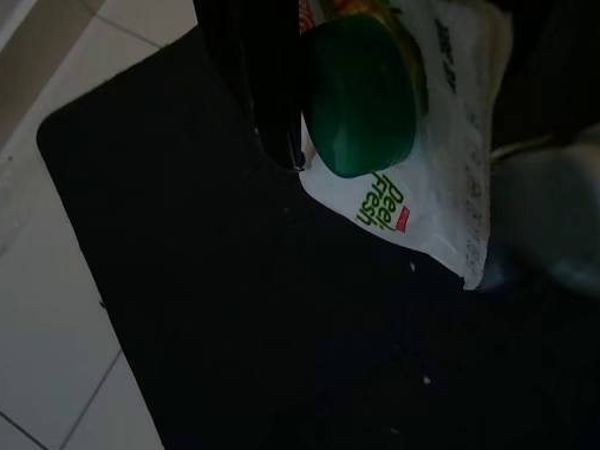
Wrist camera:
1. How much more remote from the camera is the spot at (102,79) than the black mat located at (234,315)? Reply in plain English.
The spot at (102,79) sits 17.1 cm further back.
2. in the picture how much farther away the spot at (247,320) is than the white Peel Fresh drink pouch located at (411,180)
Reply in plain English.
Roughly 49.8 cm.
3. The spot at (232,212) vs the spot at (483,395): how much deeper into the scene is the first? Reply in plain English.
The spot at (232,212) is 11.1 cm farther back.
